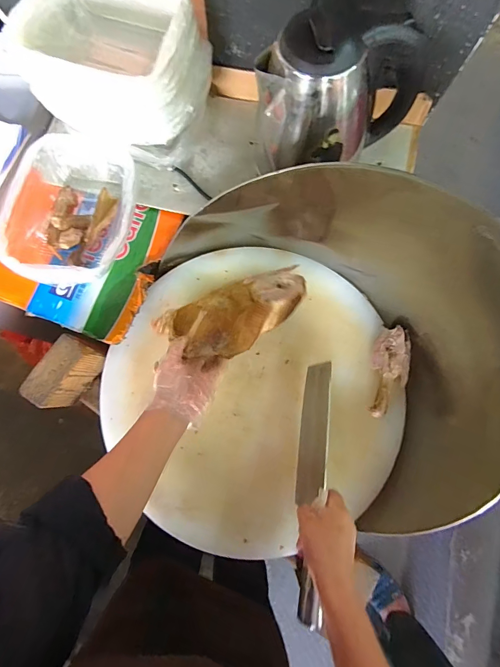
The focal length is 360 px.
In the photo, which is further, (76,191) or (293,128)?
(76,191)

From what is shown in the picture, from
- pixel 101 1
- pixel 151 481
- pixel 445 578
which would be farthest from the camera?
pixel 445 578

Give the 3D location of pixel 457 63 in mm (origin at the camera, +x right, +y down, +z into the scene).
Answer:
(298, -387, 513)

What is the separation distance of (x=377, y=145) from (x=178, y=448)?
584mm

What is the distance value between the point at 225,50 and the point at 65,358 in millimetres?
546

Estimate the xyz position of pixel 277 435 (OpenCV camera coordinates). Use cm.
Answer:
(4.3, 16.0, 58.4)

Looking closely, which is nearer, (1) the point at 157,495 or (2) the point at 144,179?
(1) the point at 157,495

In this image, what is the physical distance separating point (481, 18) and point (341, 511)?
64.5 cm

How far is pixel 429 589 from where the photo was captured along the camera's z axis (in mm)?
1279

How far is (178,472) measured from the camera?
56.1 cm

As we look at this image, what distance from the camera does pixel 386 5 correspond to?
1.462 feet

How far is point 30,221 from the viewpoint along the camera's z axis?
0.575 metres

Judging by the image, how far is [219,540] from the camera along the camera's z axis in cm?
54.3

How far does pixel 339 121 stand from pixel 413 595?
147.4cm

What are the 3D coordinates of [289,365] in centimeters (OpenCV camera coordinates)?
(6.4, 5.2, 59.8)

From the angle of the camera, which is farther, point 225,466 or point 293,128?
point 225,466

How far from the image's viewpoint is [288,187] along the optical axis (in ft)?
1.891

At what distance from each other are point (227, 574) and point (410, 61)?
115.9 centimetres

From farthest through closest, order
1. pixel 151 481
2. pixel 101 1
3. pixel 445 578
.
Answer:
pixel 445 578 → pixel 101 1 → pixel 151 481

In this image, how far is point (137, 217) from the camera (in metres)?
0.594

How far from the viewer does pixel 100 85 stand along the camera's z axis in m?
0.506

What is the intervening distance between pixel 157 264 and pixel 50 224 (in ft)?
0.588

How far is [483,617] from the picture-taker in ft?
4.287
